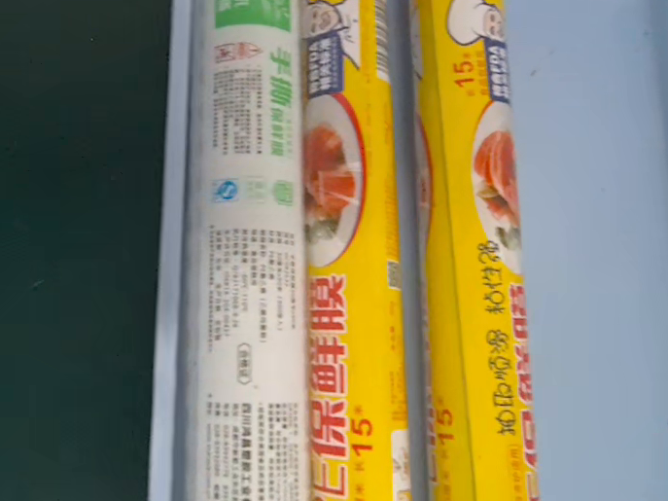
### how far apart the surface at (631, 447) and the surface at (220, 104)
Close to 9 inches.

### Of the two, the surface at (624, 108) and the surface at (220, 104), which is closest to the camera?
The surface at (220, 104), I think.

### How far is it from the surface at (157, 286) over to the surface at (570, 339)?
Close to 7 inches.

### Out of the surface at (631, 447) and the surface at (127, 306), which is closer in?
I'd say the surface at (127, 306).

### What distance is the surface at (157, 286) from the camera at?
The surface at (157, 286) sits about 11 inches away.

### What's the depth of the surface at (570, 339) in this frame?
The camera is 13 inches from the surface at (570, 339).

